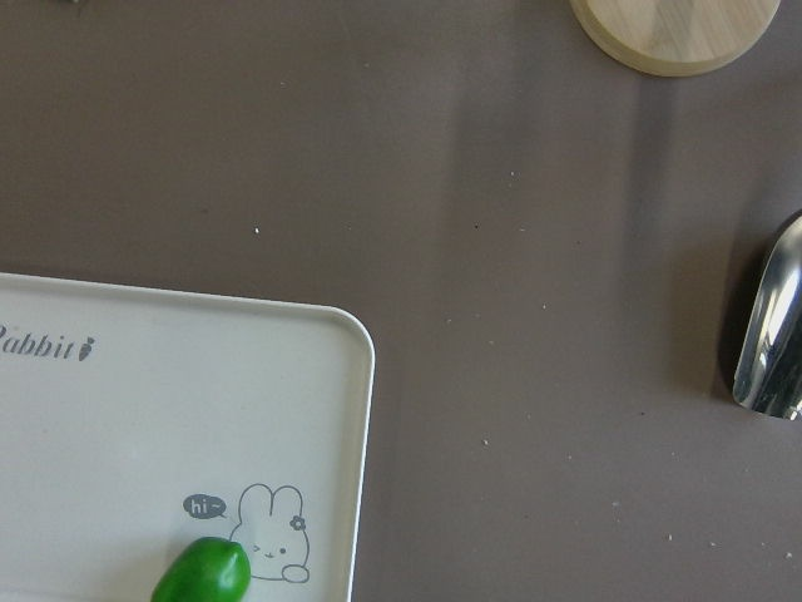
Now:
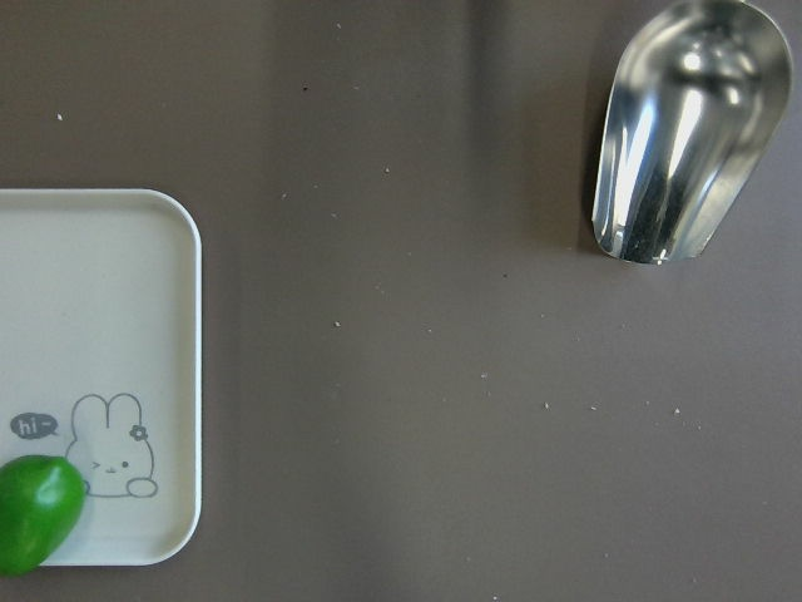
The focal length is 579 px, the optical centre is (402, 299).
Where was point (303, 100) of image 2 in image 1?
[474, 238]
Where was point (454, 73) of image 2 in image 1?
[612, 226]
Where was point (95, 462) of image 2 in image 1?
[257, 545]
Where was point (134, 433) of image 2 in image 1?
[294, 523]
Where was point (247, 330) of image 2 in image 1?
[404, 439]
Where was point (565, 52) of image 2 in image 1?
[714, 216]
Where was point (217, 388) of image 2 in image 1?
[372, 489]
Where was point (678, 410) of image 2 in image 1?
[790, 554]
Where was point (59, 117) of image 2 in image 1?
[256, 230]
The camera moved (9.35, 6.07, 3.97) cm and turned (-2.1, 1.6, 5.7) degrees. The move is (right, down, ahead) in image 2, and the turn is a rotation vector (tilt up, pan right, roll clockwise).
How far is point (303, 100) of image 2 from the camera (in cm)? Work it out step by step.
Match in image 1: (474, 238)
Lens distortion: small
With the camera's turn undone = (474, 238) rotated by (2.1, -1.6, -5.7) degrees = (450, 211)
Parallax in x = 450 - 303 = 147 px
Pixels from centre = 450 - 402 = 48 px
Depth = (focal length · move right - pixels from centre · move ahead) / parallax = (579 · 9.35 - 48 · 3.97) / 147 = (5413.65 - 190.56) / 147 = 5223.09 / 147 = 35.5 cm
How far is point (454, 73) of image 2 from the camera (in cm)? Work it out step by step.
Match in image 1: (612, 226)
Lens distortion: small
With the camera's turn undone = (612, 226) rotated by (2.1, -1.6, -5.7) degrees = (586, 185)
Parallax in x = 586 - 454 = 132 px
Pixels from centre = 586 - 402 = 184 px
Depth = (focal length · move right - pixels from centre · move ahead) / parallax = (579 · 9.35 - 184 · 3.97) / 132 = (5413.65 - 730.48) / 132 = 4683.17 / 132 = 35.5 cm
